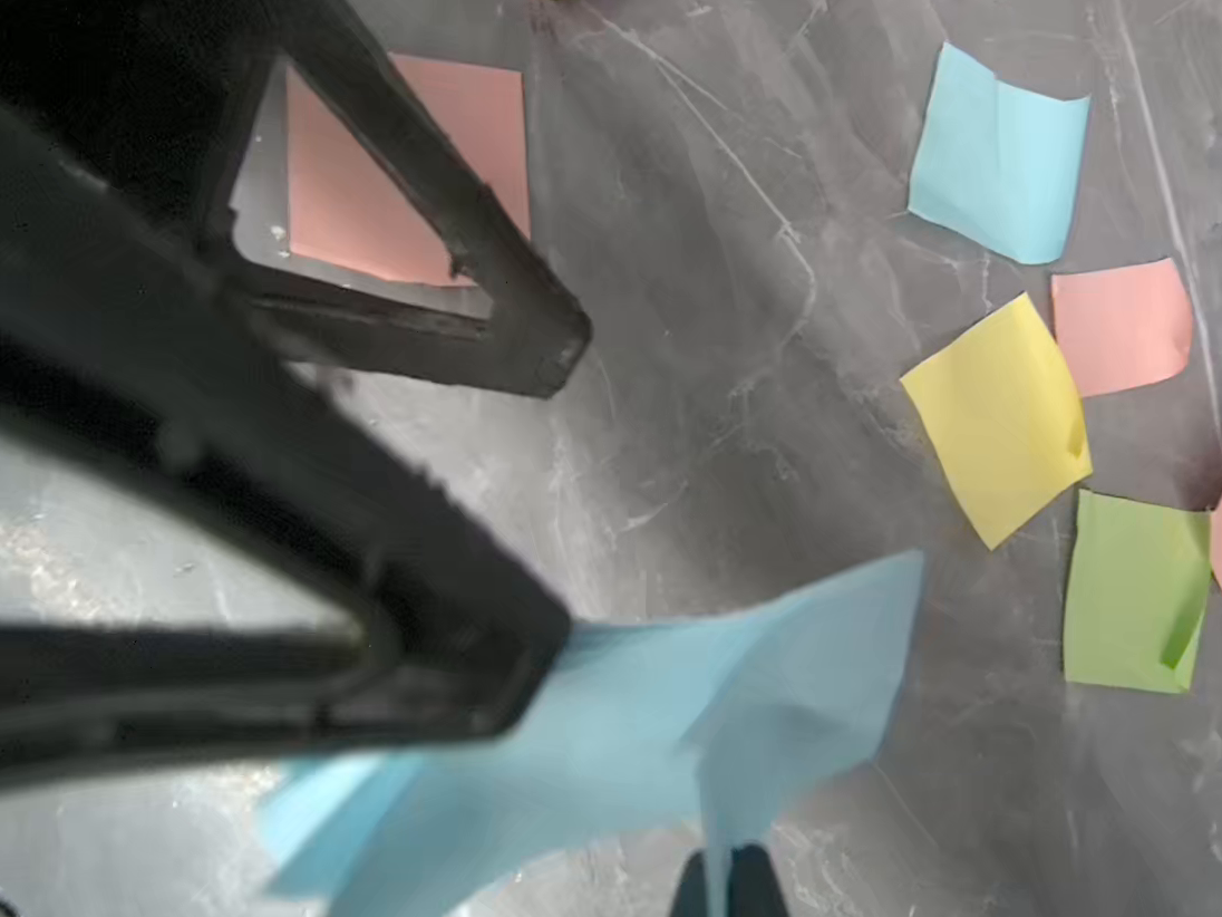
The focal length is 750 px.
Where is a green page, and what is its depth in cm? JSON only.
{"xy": [1136, 585], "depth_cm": 32.0}
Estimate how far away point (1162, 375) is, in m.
0.34
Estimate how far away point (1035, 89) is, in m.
0.34
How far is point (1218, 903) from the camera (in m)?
0.32
